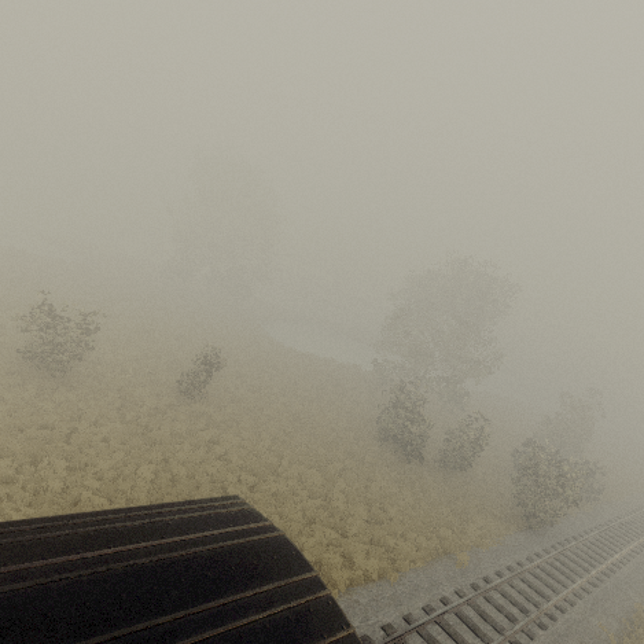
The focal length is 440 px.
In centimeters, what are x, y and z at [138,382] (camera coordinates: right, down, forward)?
(-968, 330, 2318)

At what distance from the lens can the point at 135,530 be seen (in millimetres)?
5525

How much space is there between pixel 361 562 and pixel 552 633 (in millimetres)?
7048

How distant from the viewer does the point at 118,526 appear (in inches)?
217

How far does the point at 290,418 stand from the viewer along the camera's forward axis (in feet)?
86.3

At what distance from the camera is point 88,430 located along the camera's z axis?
17.1m

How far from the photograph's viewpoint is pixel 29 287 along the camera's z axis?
3352cm

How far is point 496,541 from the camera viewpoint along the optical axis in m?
19.8

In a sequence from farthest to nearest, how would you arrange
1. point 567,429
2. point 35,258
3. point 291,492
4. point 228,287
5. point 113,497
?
point 228,287
point 35,258
point 567,429
point 291,492
point 113,497

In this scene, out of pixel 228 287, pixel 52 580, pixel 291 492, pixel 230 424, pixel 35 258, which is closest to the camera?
pixel 52 580

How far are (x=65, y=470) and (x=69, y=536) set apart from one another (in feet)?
35.7

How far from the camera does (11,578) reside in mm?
4204

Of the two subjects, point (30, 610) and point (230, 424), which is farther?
point (230, 424)

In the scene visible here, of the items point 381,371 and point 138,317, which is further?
point 381,371

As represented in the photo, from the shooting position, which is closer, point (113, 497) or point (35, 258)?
point (113, 497)

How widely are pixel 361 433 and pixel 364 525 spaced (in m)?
11.3

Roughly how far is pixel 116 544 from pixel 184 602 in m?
1.20

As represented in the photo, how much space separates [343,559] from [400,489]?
301 inches
